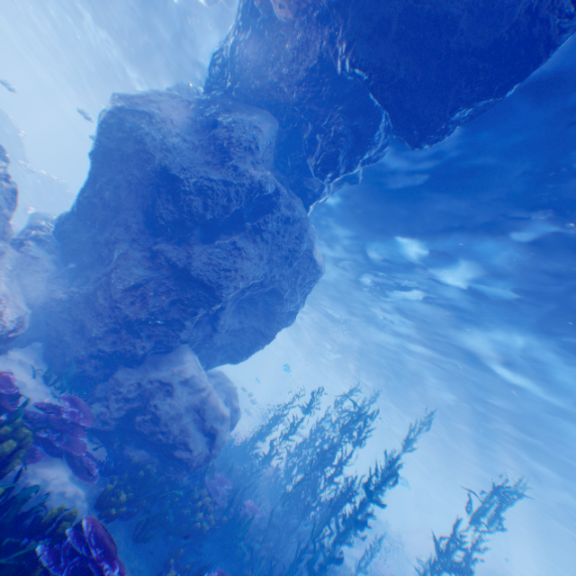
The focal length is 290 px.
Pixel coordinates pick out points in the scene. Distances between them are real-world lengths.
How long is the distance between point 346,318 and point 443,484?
32.8 m

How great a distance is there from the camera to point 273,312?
12.1 m

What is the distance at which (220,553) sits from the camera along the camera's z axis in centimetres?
836

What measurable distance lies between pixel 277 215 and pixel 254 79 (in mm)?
4177

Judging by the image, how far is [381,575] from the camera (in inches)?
910

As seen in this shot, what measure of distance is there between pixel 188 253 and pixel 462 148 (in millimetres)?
8659

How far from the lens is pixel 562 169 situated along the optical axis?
23.4 feet

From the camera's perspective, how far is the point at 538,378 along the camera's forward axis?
12.6m

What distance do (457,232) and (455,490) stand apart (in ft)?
133

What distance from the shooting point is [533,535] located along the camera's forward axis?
88.9 feet

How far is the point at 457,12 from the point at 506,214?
18.4 feet

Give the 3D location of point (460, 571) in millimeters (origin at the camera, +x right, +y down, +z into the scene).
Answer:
(5213, 8561, 8711)

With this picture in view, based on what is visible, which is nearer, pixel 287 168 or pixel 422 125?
pixel 422 125

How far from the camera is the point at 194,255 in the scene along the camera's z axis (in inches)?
345

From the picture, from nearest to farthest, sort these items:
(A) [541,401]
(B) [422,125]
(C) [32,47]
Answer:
(B) [422,125] < (A) [541,401] < (C) [32,47]

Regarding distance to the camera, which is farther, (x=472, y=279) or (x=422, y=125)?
(x=472, y=279)

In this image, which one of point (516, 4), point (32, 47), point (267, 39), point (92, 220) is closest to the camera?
point (516, 4)

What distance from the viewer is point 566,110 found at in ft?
20.9

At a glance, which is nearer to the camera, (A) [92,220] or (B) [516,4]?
(B) [516,4]

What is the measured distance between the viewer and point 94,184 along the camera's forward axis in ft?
29.6

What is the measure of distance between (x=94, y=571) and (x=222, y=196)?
841cm

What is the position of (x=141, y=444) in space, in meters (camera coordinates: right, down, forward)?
(-4.15, 4.43, 8.17)

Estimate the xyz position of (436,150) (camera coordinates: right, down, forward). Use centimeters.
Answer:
(463, -430, 902)
